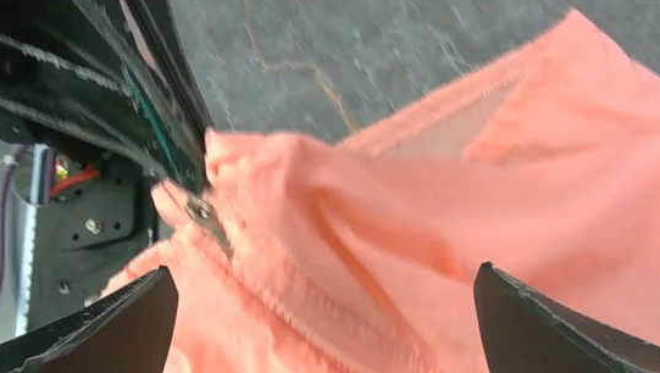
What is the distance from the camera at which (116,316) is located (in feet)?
0.35

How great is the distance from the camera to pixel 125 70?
156mm

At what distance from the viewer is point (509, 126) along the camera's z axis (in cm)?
34.1

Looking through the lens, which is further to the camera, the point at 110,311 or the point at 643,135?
the point at 643,135

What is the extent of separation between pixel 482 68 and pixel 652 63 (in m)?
0.10

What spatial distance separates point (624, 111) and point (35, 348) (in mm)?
324

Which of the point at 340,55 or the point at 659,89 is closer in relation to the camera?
the point at 659,89

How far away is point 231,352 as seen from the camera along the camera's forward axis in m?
0.34

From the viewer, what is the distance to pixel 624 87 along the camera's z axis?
318 mm

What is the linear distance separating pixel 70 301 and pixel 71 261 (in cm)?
3.3

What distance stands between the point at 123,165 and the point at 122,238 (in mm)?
64

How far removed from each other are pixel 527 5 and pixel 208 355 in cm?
32.7

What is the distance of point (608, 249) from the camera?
10.91 inches

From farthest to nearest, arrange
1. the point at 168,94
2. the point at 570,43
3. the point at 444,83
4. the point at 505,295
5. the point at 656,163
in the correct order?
the point at 444,83 > the point at 570,43 > the point at 656,163 > the point at 168,94 > the point at 505,295

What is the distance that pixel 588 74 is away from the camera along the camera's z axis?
331mm

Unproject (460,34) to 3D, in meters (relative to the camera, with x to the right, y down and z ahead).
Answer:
(0.095, -0.110, 0.390)

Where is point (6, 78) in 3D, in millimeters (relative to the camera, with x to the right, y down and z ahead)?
(-105, -35, 172)

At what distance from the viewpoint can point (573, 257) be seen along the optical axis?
277 millimetres

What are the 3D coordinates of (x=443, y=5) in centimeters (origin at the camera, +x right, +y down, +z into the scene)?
(8.5, -13.6, 40.5)

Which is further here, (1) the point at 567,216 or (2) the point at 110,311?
(1) the point at 567,216

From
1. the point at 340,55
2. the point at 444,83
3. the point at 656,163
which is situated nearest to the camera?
the point at 656,163

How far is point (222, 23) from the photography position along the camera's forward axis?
1.546ft

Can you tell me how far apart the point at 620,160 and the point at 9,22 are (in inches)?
11.39
